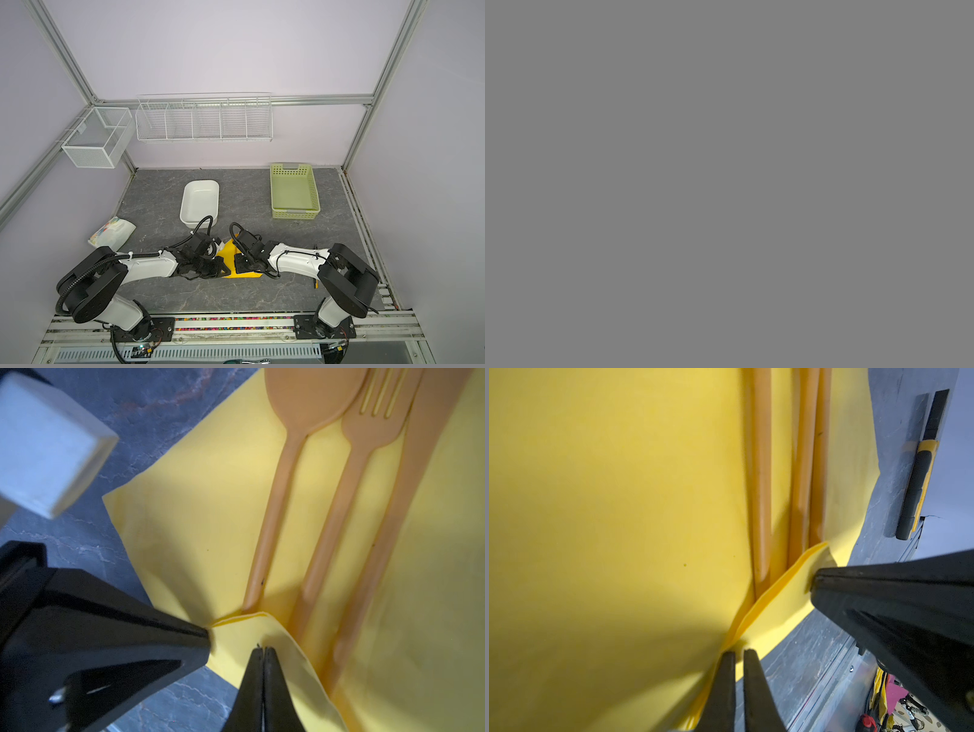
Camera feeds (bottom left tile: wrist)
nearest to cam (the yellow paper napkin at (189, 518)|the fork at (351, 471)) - The fork
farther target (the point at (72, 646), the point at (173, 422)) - The point at (173, 422)
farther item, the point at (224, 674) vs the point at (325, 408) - The point at (224, 674)
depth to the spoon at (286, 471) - 0.10 meters
